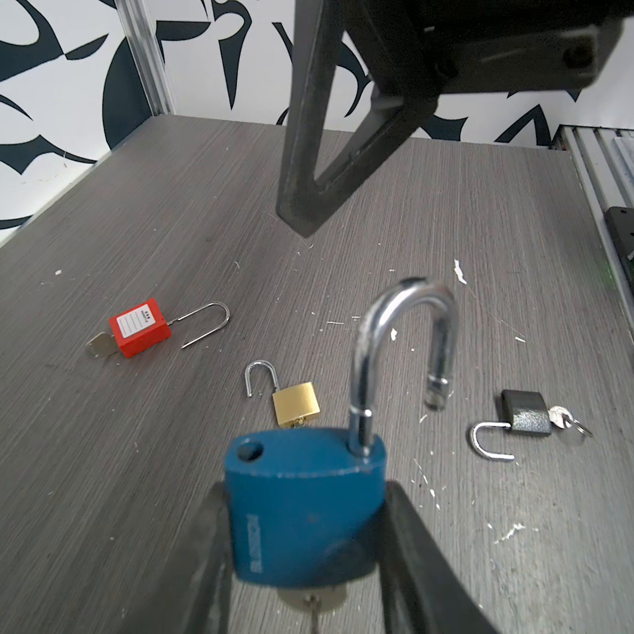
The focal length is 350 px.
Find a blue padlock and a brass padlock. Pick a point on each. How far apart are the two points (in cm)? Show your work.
Blue padlock: pixel (306, 476), depth ≈ 7.7 cm
Brass padlock: pixel (296, 403), depth ≈ 29.1 cm
Offset across the image ≈ 4.3 cm
Depth offset = 29.1 - 7.7 = 21.4 cm
Distance = √(offset across the image² + depth offset²) = √(4.3² + 21.4²) = 21.8 cm
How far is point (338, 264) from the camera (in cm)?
40.5
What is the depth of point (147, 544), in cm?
24.3
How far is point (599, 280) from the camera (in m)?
0.37
